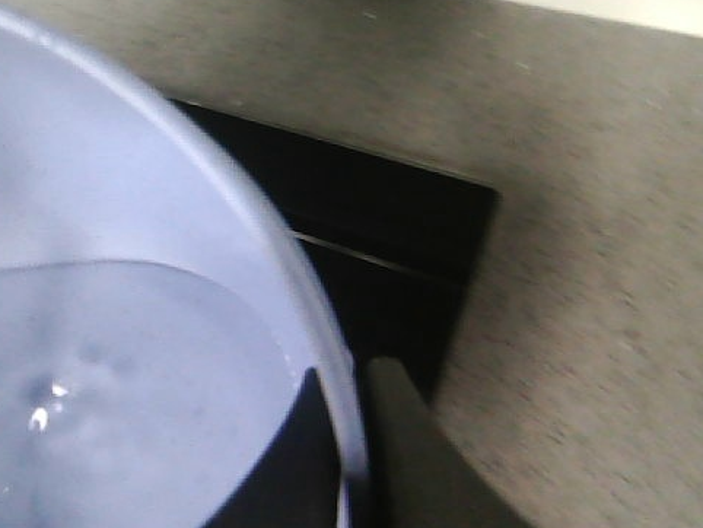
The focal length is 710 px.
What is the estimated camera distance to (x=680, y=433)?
0.977ft

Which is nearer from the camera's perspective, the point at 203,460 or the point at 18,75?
the point at 18,75

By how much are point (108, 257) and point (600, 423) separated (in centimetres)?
23.1

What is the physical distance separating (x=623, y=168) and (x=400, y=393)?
27.5 centimetres

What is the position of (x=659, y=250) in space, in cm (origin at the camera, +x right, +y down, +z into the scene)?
(14.0, -0.6, 32.5)

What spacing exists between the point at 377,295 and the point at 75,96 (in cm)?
23.3

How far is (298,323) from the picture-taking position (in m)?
0.132

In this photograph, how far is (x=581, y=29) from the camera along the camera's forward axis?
0.364 metres

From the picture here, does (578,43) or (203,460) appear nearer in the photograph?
(203,460)

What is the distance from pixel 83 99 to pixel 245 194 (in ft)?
0.106

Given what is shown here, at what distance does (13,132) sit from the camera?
133mm

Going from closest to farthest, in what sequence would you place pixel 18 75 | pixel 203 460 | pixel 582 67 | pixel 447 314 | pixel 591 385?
pixel 18 75 < pixel 203 460 < pixel 591 385 < pixel 447 314 < pixel 582 67

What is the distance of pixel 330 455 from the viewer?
0.284ft

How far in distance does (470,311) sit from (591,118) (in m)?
0.114

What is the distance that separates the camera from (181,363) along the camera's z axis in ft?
0.481

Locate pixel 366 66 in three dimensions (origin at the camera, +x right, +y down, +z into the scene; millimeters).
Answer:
(8, -109, 387)

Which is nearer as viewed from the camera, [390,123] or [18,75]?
[18,75]

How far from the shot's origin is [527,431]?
1.024ft

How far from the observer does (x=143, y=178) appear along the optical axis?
0.442ft

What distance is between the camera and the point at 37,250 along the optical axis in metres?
0.151

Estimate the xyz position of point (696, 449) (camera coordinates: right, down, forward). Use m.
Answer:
(0.140, 0.075, 0.295)

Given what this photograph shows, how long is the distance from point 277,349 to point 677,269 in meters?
0.241

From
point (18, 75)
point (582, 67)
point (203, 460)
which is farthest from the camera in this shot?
point (582, 67)
